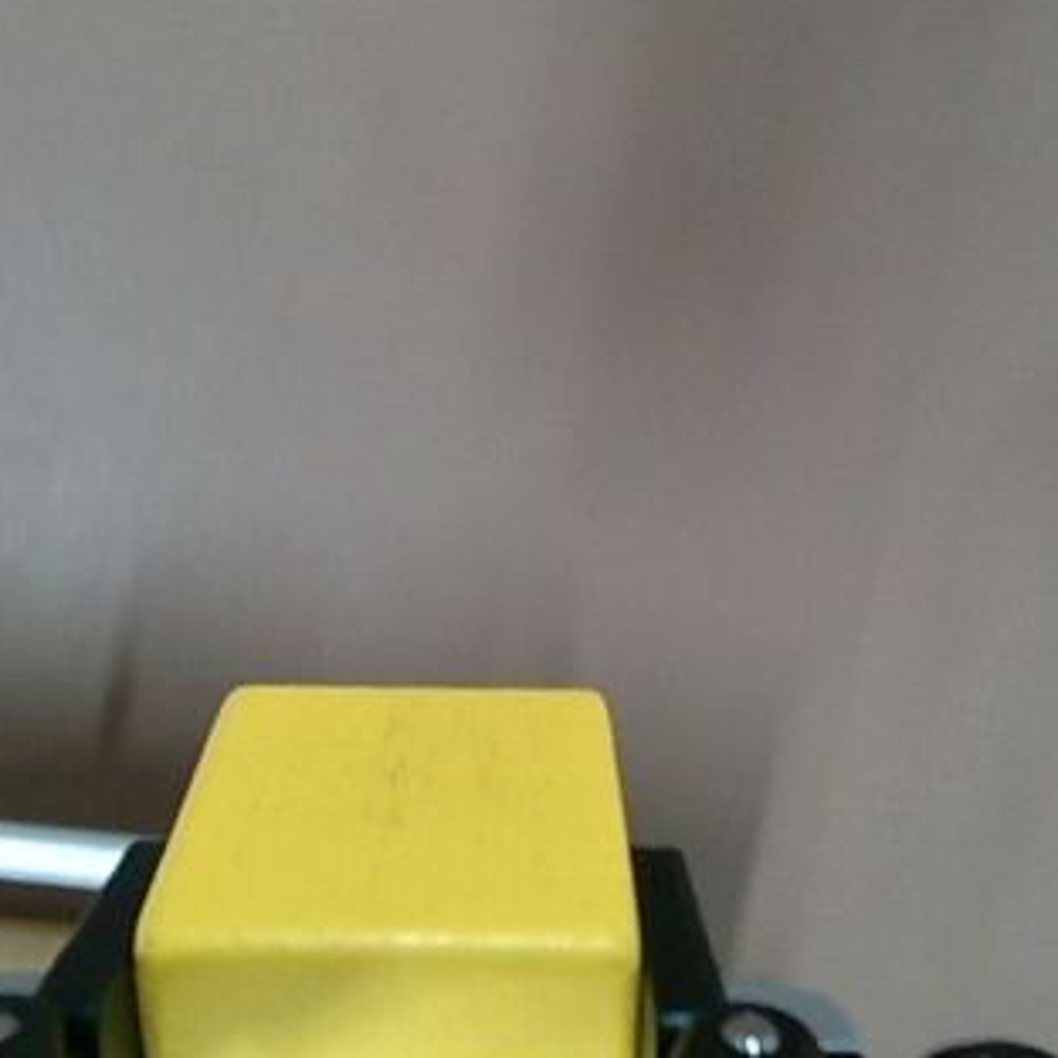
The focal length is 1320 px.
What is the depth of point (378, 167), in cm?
49.0
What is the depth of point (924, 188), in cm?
52.0
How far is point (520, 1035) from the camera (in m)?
0.128
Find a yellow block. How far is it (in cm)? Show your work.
Location: (391, 947)
Opposite edges: (137, 969), (639, 969)
Size in pixels = 639 - 137 = 502 px
Physical size ≈ 4.8 cm
Distance from the camera = focal length × physical size / size in pixels = 1320 × 4.8 / 502 = 12.6 cm
